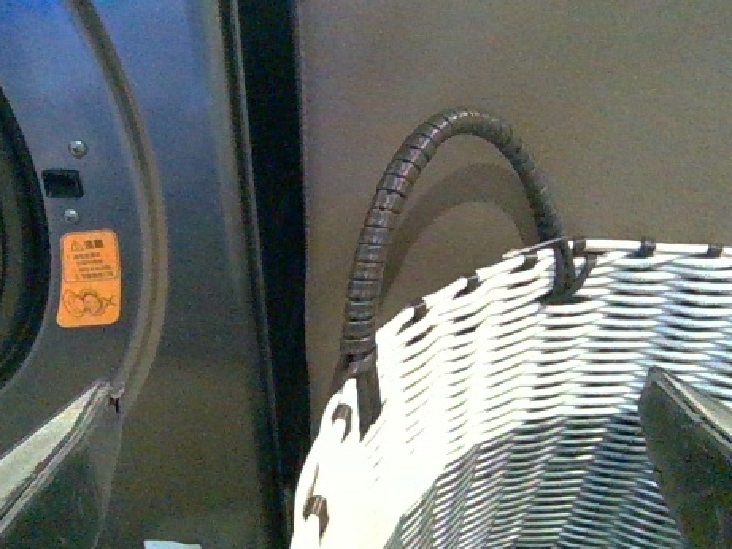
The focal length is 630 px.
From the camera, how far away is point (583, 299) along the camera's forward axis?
0.333 m

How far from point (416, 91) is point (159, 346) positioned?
0.194 metres

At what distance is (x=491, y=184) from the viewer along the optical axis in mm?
317

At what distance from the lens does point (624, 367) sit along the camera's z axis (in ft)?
1.204

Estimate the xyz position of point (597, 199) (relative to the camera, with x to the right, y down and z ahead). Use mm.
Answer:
(113, -37, 318)

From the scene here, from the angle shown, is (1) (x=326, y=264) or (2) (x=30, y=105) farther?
(1) (x=326, y=264)

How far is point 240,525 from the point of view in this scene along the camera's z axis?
1.386 feet

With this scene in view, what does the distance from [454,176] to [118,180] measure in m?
0.165

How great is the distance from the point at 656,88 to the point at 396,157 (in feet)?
0.445

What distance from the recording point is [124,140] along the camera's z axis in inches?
11.17

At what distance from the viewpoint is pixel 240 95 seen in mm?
285

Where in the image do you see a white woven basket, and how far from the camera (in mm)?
[504,414], 359 mm

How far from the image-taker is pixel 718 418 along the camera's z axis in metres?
0.089

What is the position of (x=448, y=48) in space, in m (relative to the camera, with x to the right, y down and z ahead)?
(0.036, -0.101, 0.280)

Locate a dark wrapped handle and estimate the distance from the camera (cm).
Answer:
(391, 189), 23.0 cm

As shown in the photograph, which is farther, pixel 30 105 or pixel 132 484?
pixel 132 484

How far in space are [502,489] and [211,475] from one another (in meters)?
0.182

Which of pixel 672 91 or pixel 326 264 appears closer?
pixel 672 91

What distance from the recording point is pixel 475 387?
0.329 meters

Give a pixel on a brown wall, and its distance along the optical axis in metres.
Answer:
(567,49), 0.280 metres
